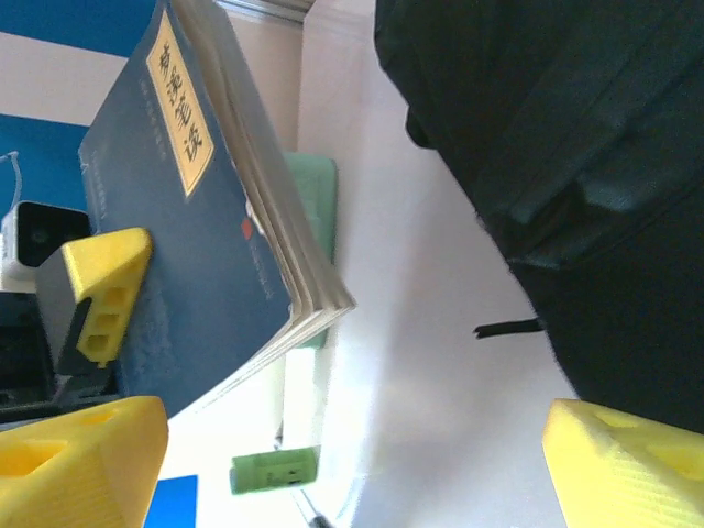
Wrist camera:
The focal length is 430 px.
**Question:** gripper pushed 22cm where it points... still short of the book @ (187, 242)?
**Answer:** No

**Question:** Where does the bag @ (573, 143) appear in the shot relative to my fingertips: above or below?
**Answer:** Above

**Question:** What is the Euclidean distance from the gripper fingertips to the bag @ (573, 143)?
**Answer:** Roughly 13.6cm

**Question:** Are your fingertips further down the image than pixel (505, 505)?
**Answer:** No

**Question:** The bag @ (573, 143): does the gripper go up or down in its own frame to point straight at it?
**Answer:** Up

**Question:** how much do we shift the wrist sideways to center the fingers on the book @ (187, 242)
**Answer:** Left: 6.7cm

